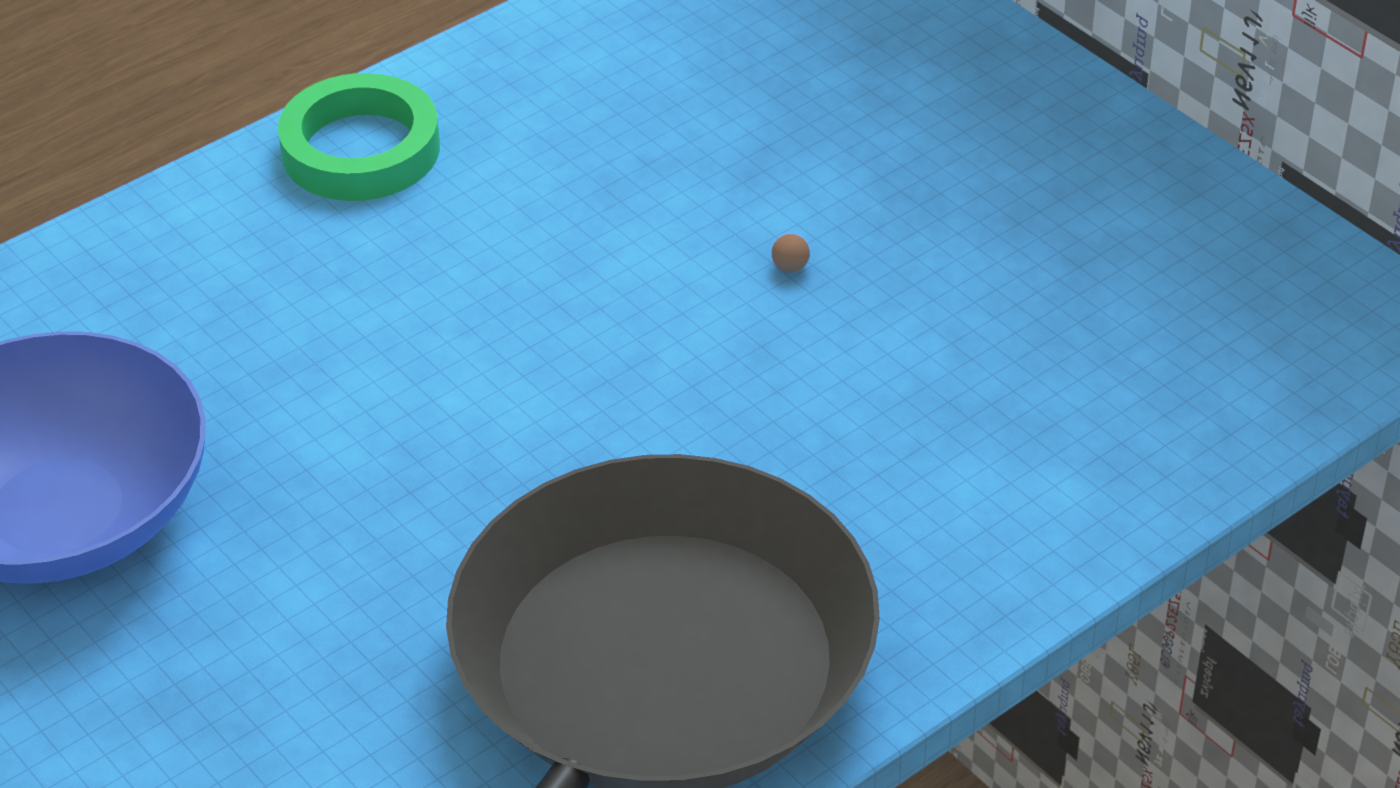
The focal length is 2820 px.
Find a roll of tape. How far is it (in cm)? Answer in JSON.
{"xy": [363, 170], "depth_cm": 186.7}
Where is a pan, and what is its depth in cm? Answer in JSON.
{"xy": [662, 621], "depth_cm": 160.6}
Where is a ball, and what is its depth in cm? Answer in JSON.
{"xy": [790, 253], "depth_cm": 180.6}
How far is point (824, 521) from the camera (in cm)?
161.0
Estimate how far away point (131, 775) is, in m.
1.54
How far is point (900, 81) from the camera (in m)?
1.97
